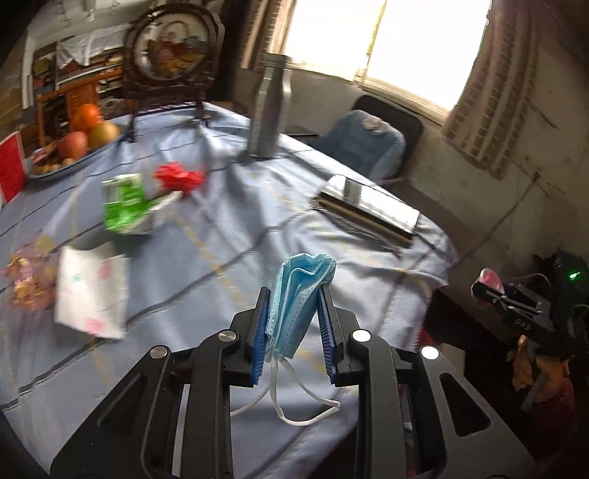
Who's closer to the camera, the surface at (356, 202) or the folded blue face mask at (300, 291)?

the folded blue face mask at (300, 291)

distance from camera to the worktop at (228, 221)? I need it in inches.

10.9 inches

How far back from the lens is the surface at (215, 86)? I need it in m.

1.470 meters

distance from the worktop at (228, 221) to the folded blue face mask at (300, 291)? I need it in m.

0.189 meters

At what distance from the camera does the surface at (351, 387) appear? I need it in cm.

14.9 centimeters

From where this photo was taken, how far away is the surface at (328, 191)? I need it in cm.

35.0 centimeters

